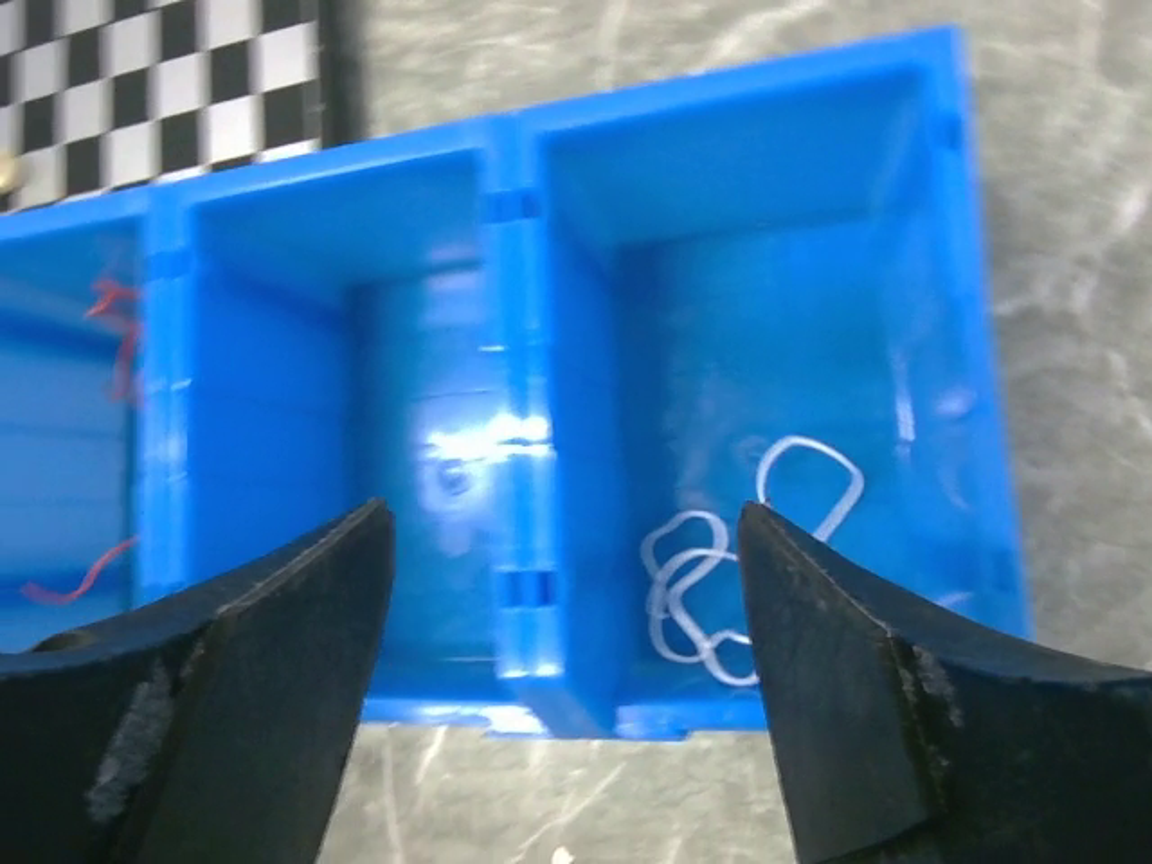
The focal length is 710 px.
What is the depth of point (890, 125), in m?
0.252
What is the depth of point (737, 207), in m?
0.313
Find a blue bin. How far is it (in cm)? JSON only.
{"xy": [546, 324], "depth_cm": 24.6}
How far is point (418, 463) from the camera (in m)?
0.372
